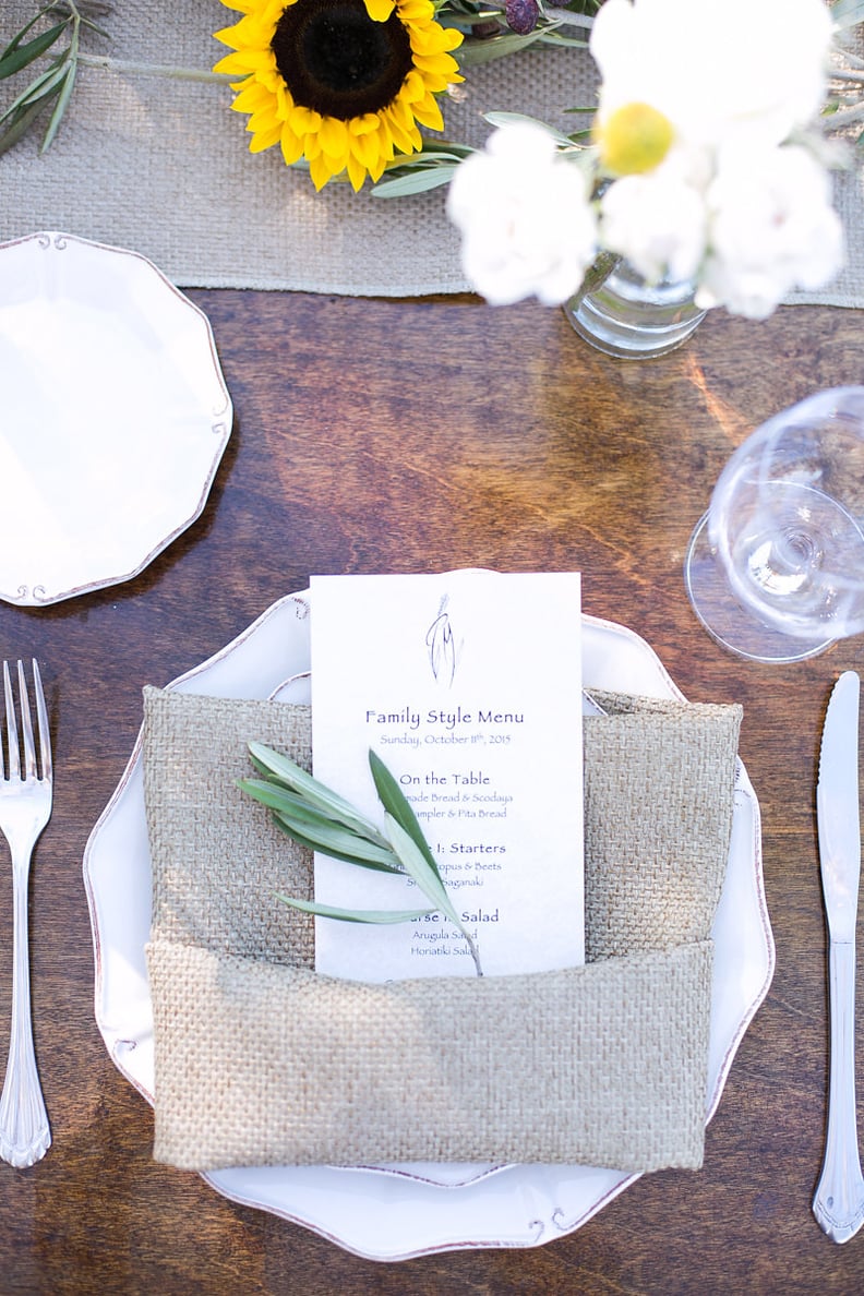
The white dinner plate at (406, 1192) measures 283 mm across.
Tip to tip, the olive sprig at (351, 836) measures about 129 mm.
